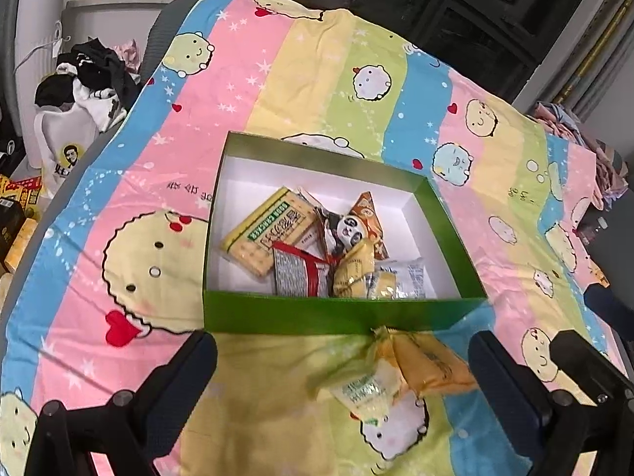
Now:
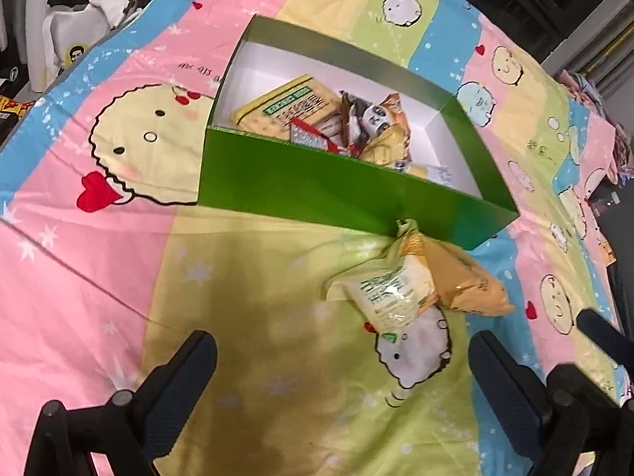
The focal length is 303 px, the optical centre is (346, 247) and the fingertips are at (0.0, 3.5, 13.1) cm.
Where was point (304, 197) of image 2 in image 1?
[291, 320]
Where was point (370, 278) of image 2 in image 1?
[349, 383]
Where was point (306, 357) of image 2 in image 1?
[304, 444]
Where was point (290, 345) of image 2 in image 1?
[290, 437]
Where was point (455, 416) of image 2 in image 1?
out of view
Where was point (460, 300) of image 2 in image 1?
[429, 389]
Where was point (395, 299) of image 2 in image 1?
[371, 397]
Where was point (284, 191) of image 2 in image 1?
[273, 321]
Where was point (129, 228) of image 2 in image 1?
[153, 357]
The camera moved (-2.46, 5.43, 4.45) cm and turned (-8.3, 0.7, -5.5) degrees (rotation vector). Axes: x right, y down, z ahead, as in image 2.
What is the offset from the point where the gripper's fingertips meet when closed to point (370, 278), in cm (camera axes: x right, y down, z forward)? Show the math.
Same point in image 1: (349, 383)
Lens distortion: too large to triangulate
Depth: about 19.5 cm
Right of the camera = (x - centre x) * depth / focal length = (370 - 346) * 19.5 / 303 = 1.5 cm
Down from the camera = (y - centre y) * depth / focal length = (278 - 247) * 19.5 / 303 = 2.0 cm
Offset = (right, down, depth) - fingertips = (1.5, 2.0, 19.5) - (0.0, 3.5, 13.1) = (1.5, -1.5, 6.4) cm
Between the fingers? no
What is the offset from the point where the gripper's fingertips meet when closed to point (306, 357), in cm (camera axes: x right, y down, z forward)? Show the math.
Same point in image 1: (304, 444)
Lens distortion: too large to triangulate
Depth: about 17.5 cm
Right of the camera: about -2.4 cm
Down from the camera: about 6.7 cm
Offset = (right, down, depth) - fingertips = (-2.4, 6.7, 17.5) - (0.0, 3.5, 13.1) = (-2.4, 3.2, 4.4) cm
Between the fingers? no
